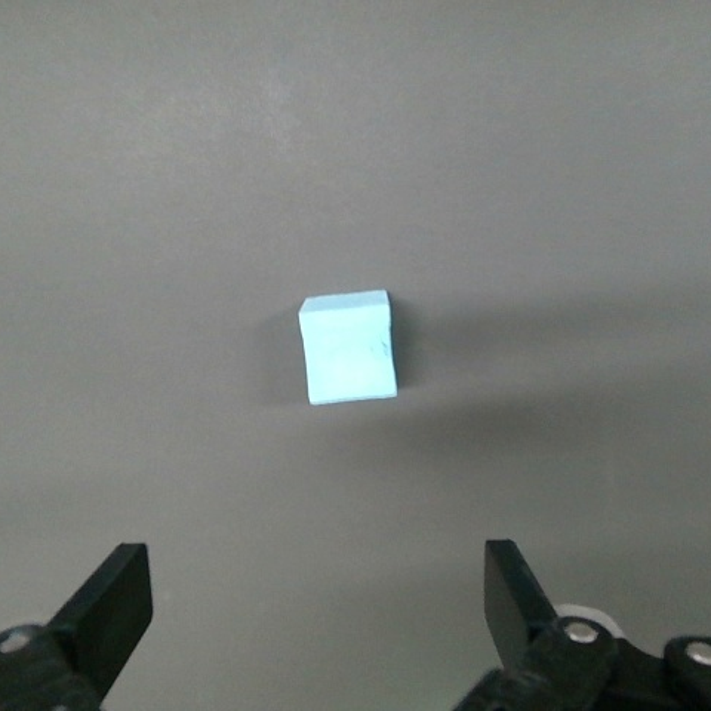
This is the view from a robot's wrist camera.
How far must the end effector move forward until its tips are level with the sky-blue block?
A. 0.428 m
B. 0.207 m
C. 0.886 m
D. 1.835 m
B.

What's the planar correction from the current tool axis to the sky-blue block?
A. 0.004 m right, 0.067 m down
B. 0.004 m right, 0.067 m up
B.

